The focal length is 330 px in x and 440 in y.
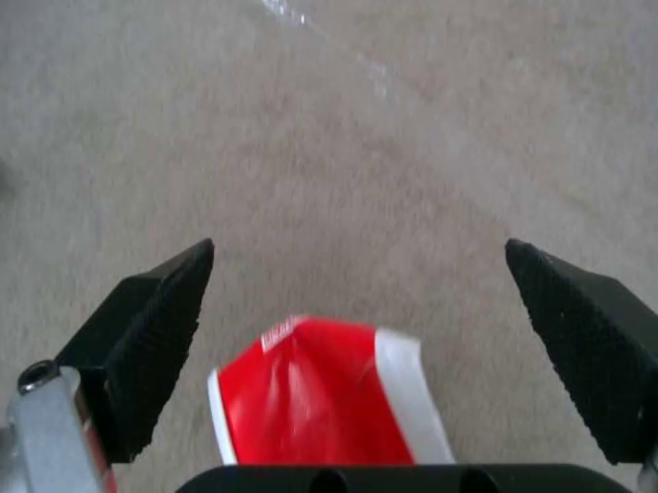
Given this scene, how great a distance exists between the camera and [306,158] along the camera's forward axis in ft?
0.831

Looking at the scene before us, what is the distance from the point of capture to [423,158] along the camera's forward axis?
262 millimetres

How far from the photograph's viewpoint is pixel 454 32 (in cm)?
32.7

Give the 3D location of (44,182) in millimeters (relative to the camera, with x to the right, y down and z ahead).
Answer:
(-195, -34, 226)

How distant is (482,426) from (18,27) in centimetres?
42.0

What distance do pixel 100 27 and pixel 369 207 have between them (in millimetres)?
263

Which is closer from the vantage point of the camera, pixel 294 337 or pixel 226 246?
pixel 294 337

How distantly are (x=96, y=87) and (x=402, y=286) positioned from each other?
0.862 ft

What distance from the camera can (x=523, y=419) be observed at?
0.194 meters

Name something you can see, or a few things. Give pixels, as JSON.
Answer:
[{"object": "packet", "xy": [323, 391]}]

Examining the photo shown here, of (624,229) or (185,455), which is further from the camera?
(624,229)

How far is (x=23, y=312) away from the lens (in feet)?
0.634

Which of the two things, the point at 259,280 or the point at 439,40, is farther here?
the point at 439,40

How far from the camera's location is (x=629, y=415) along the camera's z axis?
2.88 inches

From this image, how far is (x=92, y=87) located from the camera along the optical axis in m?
0.261

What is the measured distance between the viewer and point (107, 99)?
0.846ft

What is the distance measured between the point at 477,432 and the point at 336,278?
4.19 inches

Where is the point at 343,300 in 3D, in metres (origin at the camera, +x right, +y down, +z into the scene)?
(0.008, 0.025, 0.212)
